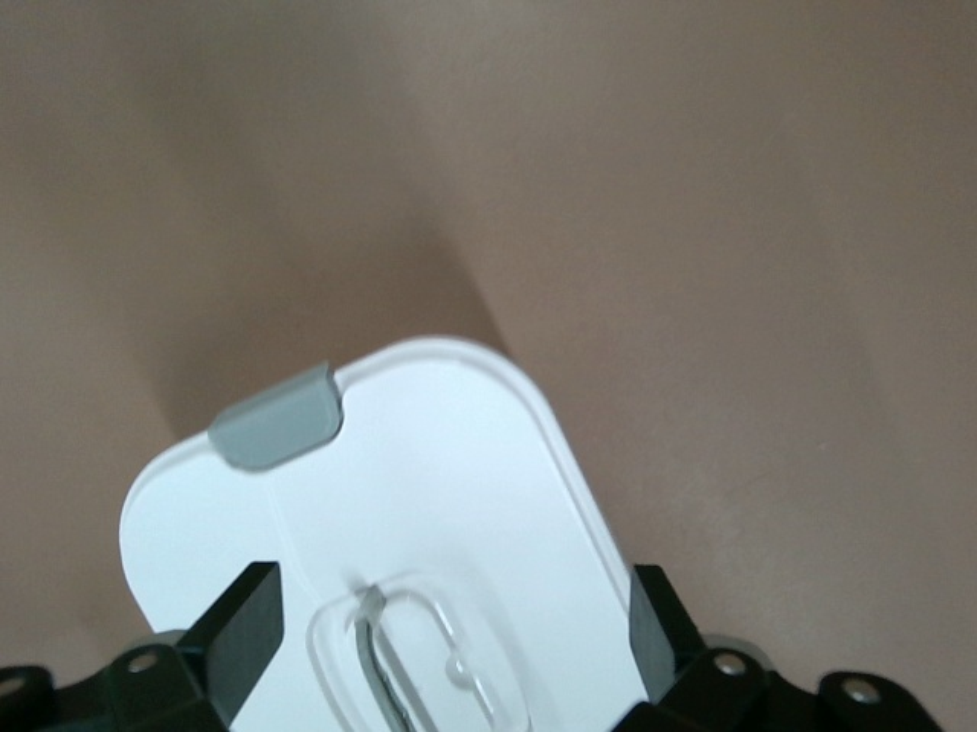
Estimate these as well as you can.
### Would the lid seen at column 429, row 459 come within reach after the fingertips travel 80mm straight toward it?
No.

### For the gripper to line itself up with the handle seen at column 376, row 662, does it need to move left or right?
Left.

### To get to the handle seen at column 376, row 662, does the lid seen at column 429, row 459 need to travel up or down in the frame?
Down.

